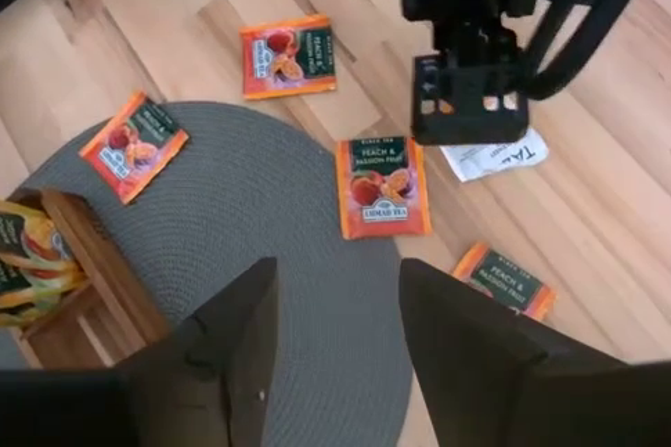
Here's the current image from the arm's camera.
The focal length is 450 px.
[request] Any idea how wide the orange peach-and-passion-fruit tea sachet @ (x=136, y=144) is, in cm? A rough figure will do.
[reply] 8 cm
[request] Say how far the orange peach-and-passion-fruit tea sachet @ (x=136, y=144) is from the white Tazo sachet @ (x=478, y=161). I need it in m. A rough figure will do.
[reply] 0.27 m
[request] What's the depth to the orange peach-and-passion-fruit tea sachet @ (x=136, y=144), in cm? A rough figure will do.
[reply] 37 cm
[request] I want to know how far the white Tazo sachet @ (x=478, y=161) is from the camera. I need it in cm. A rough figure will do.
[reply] 33 cm
